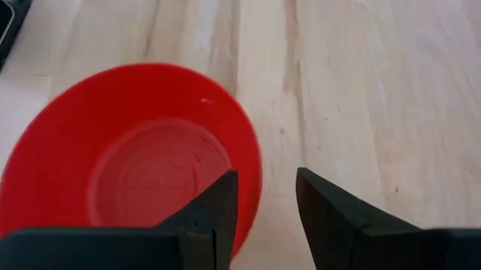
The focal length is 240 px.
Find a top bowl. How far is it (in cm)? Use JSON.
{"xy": [132, 142], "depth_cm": 16.3}
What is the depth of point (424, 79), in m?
0.18
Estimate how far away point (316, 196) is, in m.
0.08
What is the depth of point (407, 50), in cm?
19.1
